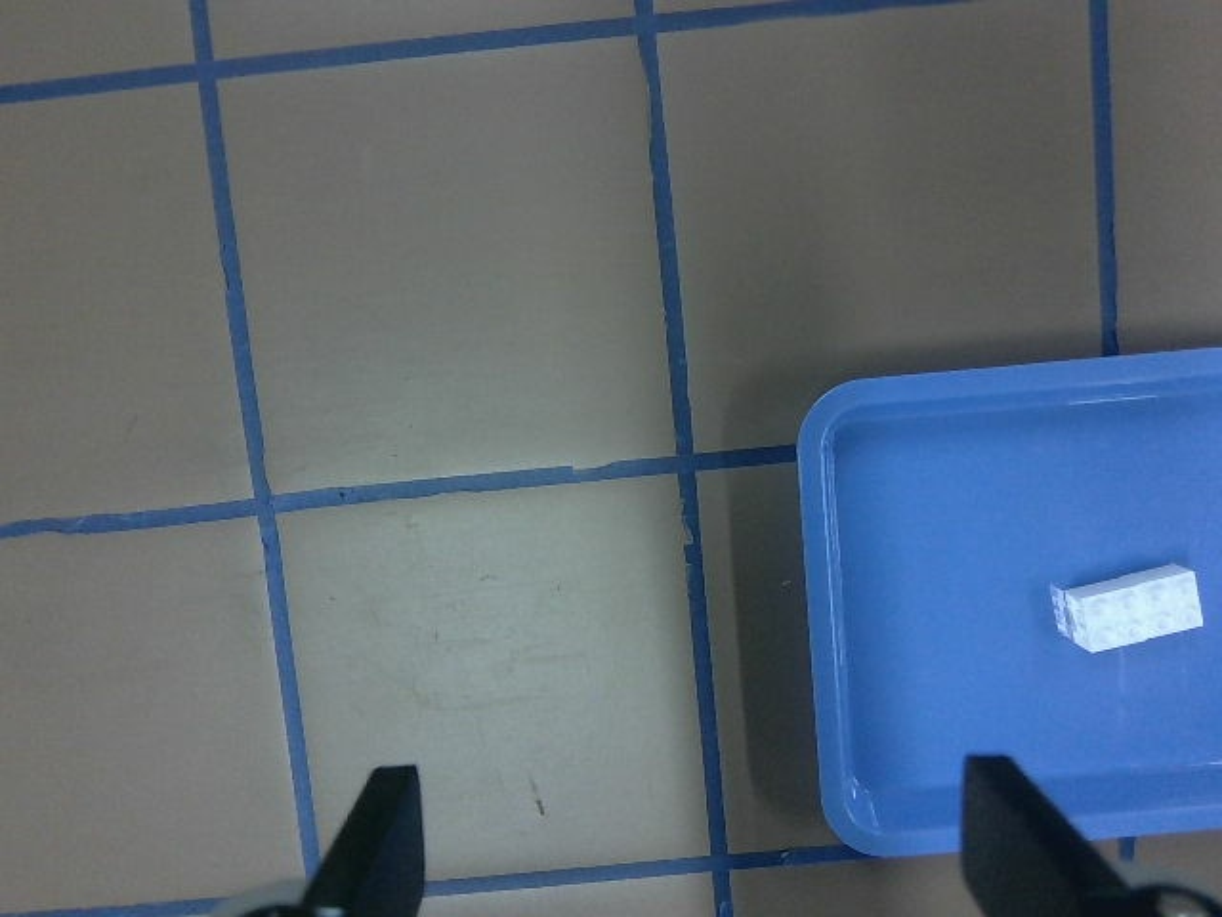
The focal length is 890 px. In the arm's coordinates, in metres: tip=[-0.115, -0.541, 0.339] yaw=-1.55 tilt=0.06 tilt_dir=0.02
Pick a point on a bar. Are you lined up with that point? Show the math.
Bar: pixel (1129, 608)
Where the gripper would land: (643, 530)
Offset right in the picture ~ 0.264 m
Offset up in the picture ~ -0.045 m
Picture right, in the arm's axes = (cos(yaw), sin(yaw)) = (cos(-1.55), sin(-1.55)) = (0.021, -1.000)
Picture up, in the arm's axes = (-sin(yaw), cos(yaw)) = (1.000, 0.021)
Move = offset right * picture right + offset up * picture up = 0.264 * (0.021, -1.000) + (-0.045) * (1.000, 0.021) = (-0.039, -0.265) m
Goal = tip + move = (-0.115, -0.541) + (-0.039, -0.265) = (-0.154, -0.806) m
Length of the move = sqrt((-0.039)**2 + (-0.265)**2) = 0.268 m
Lined up (within 0.02 m)? 0.268 >= 0.02, so no
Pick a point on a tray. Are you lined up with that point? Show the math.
Tray: pixel (936, 631)
Where the gripper would land: (643, 530)
Offset right in the picture ~ 0.167 m
Offset up in the picture ~ -0.060 m
Picture right, in the arm's axes = (cos(yaw), sin(yaw)) = (cos(-1.55), sin(-1.55)) = (0.021, -1.000)
Picture up, in the arm's axes = (-sin(yaw), cos(yaw)) = (1.000, 0.021)
Move = offset right * picture right + offset up * picture up = 0.167 * (0.021, -1.000) + (-0.060) * (1.000, 0.021) = (-0.056, -0.168) m
Goal = tip + move = (-0.115, -0.541) + (-0.056, -0.168) = (-0.171, -0.709) m
Length of the move = sqrt((-0.056)**2 + (-0.168)**2) = 0.177 m
Lined up (within 0.02 m)? 0.177 >= 0.02, so no
